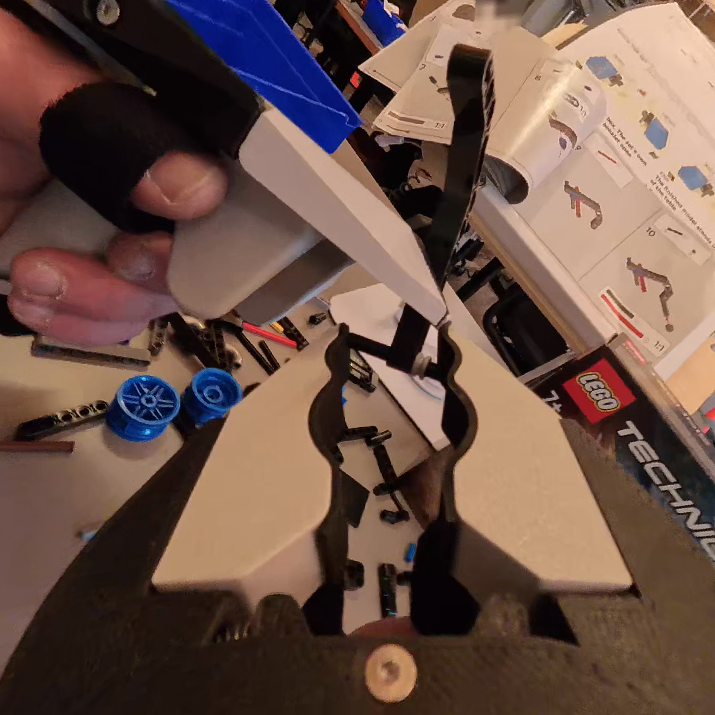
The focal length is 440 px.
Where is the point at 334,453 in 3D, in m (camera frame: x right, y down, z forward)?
(-0.013, 0.070, 0.318)

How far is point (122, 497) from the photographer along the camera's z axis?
0.225 m

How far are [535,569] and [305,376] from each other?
65 mm

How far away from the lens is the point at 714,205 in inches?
14.84

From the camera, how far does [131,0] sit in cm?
10.1

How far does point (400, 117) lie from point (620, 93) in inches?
8.55

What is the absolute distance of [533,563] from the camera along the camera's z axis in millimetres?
62

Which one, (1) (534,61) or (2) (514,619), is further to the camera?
(1) (534,61)

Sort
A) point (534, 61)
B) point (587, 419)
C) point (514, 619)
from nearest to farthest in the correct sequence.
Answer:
point (514, 619)
point (587, 419)
point (534, 61)

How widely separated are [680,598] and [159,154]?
0.438ft

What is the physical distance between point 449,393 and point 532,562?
47 mm

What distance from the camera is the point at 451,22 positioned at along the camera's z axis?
1.277 feet

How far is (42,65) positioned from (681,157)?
0.477 m

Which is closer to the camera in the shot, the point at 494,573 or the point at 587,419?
the point at 494,573

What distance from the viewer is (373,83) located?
2.125m

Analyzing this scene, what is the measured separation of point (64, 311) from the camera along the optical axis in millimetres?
151

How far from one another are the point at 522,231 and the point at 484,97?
0.856ft

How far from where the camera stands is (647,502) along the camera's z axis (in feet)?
0.229

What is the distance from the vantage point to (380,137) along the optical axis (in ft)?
8.461

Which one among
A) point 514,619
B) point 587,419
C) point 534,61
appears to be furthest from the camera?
point 534,61

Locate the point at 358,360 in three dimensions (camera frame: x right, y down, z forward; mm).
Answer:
(6, 4, 405)

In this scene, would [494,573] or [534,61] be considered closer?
[494,573]

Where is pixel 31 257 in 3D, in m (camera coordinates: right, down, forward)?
(-0.093, -0.029, 0.139)
